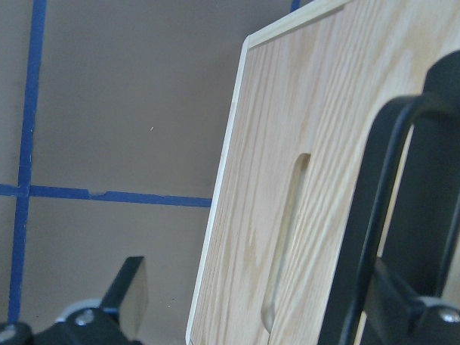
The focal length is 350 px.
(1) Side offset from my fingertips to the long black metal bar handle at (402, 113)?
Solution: 5 cm right
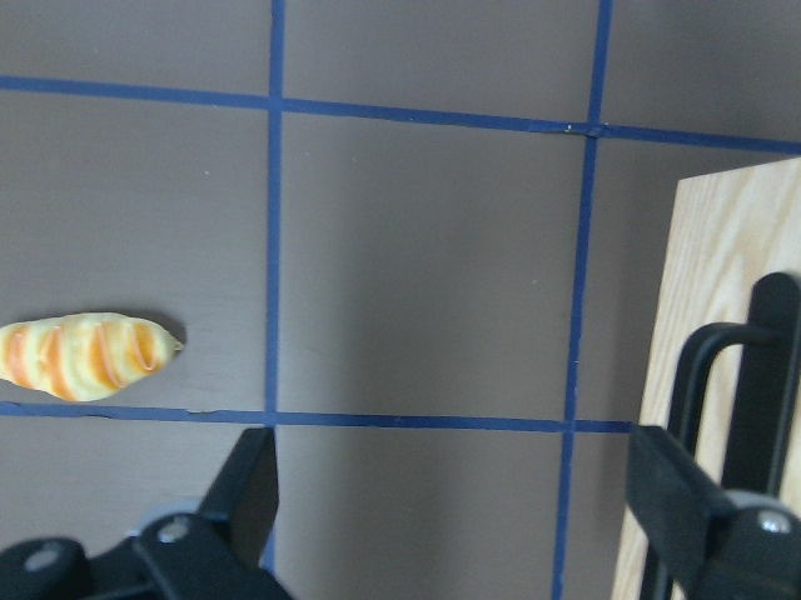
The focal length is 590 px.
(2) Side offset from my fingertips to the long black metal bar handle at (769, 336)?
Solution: 14 cm right
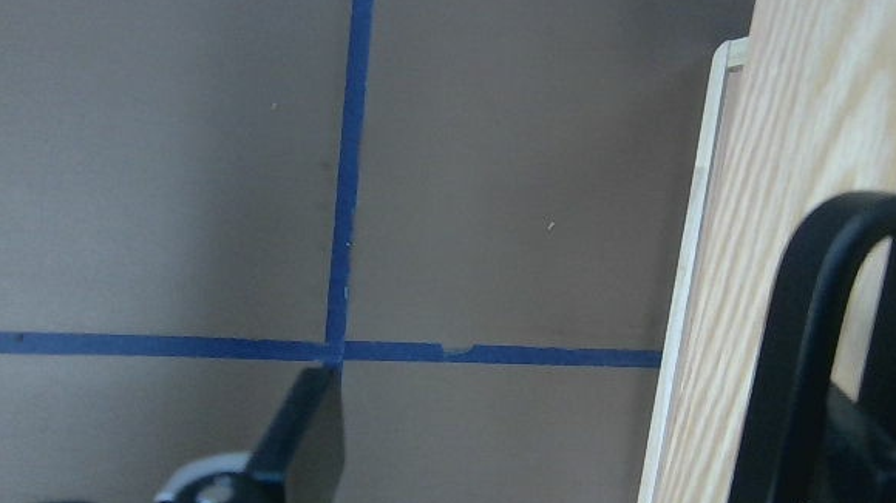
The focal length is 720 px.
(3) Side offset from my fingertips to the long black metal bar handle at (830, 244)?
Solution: 5 cm right
